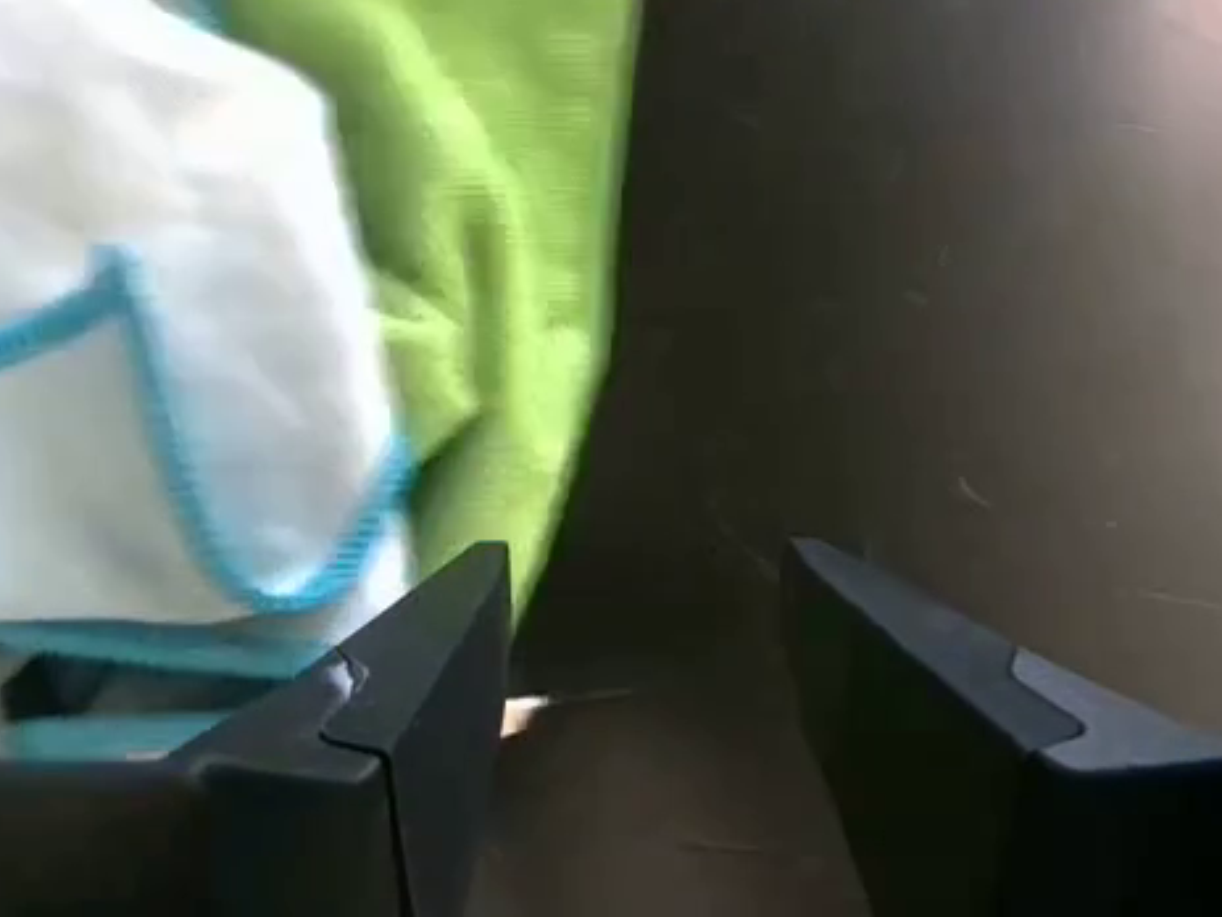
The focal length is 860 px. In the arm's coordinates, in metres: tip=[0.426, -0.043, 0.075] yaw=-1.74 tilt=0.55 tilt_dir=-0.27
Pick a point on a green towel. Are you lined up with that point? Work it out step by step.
Green towel: pixel (470, 64)
Spot straight below the gripper: (613, 596)
Offset right in the image ≈ -0.032 m
Offset up in the image ≈ 0.111 m
Image right, in the arm's axes = (cos(yaw), sin(yaw)) = (cos(-1.74), sin(-1.74)) = (-0.168, -0.986)
Image up, in the arm's axes = (-sin(yaw), cos(yaw)) = (0.986, -0.168)
Move = offset right × image right + offset up × image up = -0.032 × (-0.168, -0.986) + 0.111 × (0.986, -0.168) = (0.115, 0.013) m
Goal = tip + move = (0.426, -0.043) + (0.115, 0.013) = (0.541, -0.030) m
Distance to move = √(0.115² + 0.013²) = 0.116 m
Lined up (within 0.02 m)? 0.116 ≥ 0.02, so no
